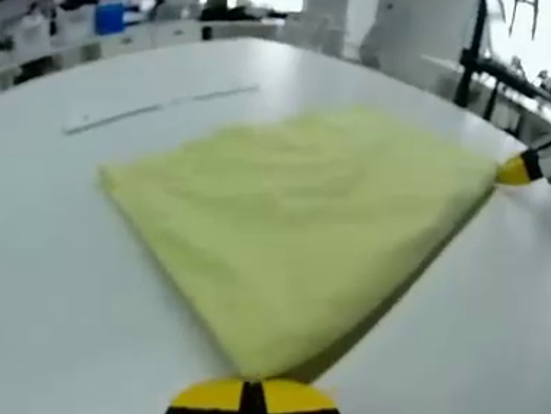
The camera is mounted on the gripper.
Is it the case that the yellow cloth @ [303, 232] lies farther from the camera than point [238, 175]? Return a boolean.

False

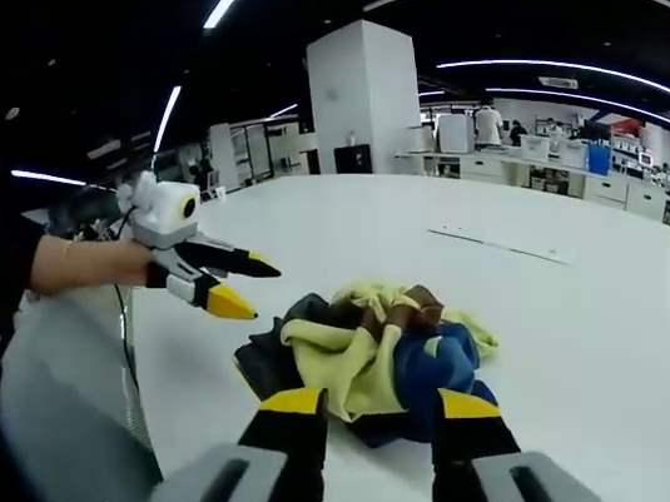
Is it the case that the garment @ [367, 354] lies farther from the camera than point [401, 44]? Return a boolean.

False

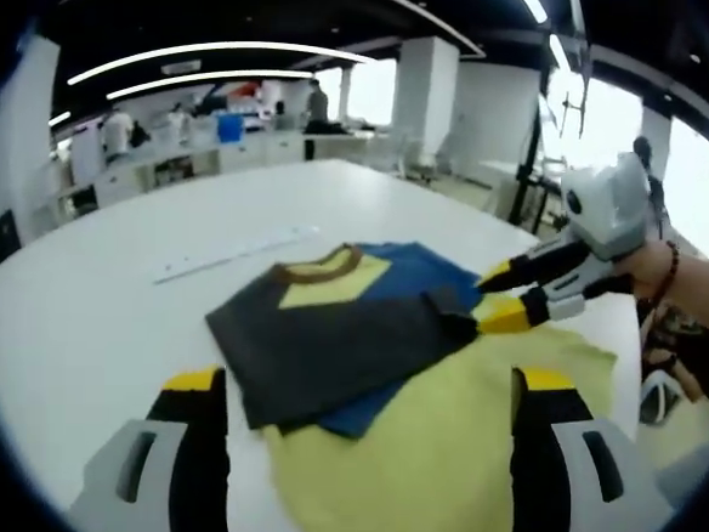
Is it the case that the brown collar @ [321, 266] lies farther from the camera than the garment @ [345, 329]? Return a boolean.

True

